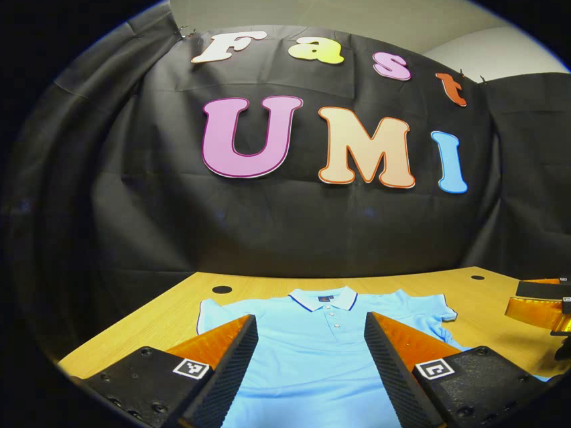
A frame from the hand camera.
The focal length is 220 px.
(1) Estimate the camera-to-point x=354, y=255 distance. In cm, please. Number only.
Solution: 62.3
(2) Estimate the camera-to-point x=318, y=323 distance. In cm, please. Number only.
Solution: 34.7
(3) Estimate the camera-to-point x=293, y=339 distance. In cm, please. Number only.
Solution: 29.5
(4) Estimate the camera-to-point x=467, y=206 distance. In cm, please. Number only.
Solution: 59.3
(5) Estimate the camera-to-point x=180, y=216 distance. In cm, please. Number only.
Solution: 62.7
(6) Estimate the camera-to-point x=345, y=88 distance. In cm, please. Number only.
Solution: 61.8
